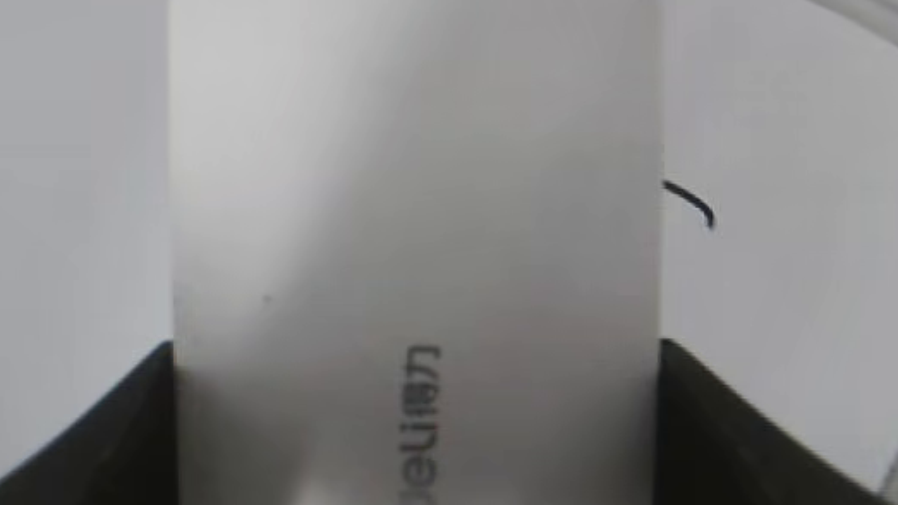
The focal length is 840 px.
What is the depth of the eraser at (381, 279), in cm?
10.2
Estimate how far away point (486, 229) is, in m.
0.10
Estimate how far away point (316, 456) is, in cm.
10.4
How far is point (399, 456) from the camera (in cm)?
10.4
